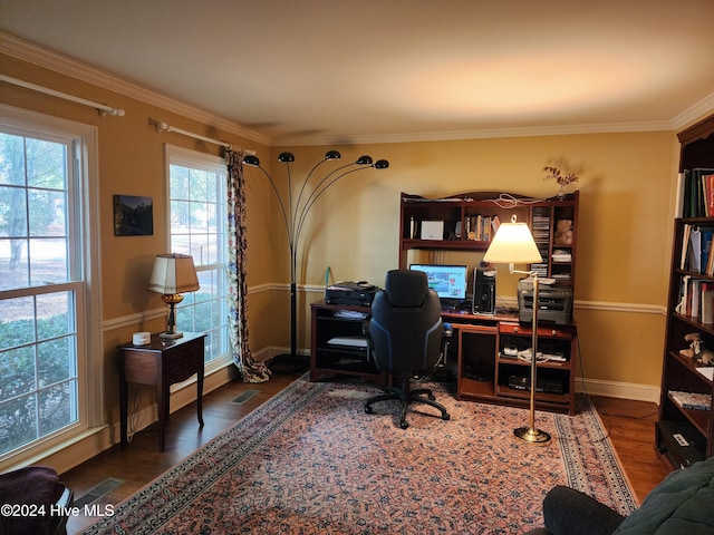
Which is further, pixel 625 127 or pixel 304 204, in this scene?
pixel 304 204

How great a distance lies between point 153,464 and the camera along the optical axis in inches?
104

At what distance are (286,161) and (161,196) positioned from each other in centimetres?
118

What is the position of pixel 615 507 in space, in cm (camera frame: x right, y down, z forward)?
(130, 121, 224)

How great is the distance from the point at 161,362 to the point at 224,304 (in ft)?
4.48

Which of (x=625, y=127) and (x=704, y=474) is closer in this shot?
(x=704, y=474)

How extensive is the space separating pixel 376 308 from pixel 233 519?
160 cm

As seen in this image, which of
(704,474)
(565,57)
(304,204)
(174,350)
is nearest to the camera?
(704,474)

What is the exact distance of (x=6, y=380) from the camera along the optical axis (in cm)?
232

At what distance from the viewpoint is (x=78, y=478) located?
2480mm

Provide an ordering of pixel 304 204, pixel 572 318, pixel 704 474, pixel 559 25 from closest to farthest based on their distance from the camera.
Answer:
pixel 704 474
pixel 559 25
pixel 572 318
pixel 304 204

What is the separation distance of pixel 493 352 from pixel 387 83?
2.53m

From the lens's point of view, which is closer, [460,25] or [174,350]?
[460,25]

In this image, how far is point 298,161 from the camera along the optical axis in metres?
4.63

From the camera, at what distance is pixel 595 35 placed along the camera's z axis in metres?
2.05

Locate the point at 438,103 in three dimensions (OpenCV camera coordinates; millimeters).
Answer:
(590, -1184, 3207)

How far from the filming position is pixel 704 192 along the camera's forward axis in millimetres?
2463

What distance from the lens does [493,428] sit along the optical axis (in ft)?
10.3

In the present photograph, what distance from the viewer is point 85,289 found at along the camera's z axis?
2695 mm

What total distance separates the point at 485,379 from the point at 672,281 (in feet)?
5.51

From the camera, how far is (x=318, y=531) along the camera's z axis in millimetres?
2043

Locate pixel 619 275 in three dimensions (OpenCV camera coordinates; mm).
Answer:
(2241, 71, 3803)

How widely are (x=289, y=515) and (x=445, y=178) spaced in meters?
3.10
